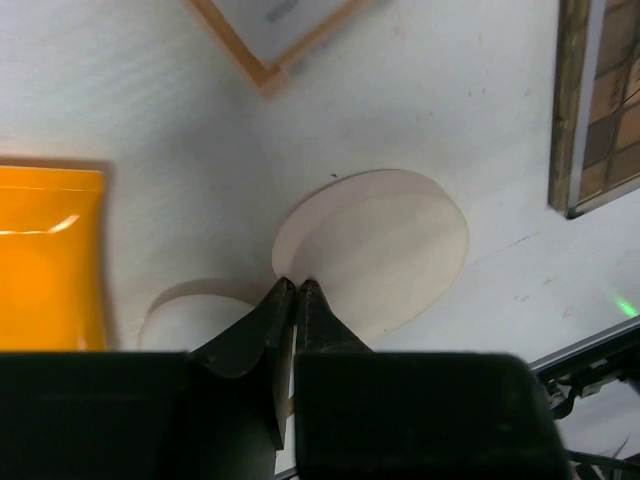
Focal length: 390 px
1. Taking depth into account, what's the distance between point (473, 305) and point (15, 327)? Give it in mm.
approx. 210 millimetres
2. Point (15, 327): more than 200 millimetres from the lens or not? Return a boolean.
false
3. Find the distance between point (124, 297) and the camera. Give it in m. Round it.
approx. 0.15 metres
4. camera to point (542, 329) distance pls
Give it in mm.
approx. 268 millimetres
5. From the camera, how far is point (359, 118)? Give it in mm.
approx. 126 millimetres
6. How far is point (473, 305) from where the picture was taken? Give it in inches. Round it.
approx. 9 inches
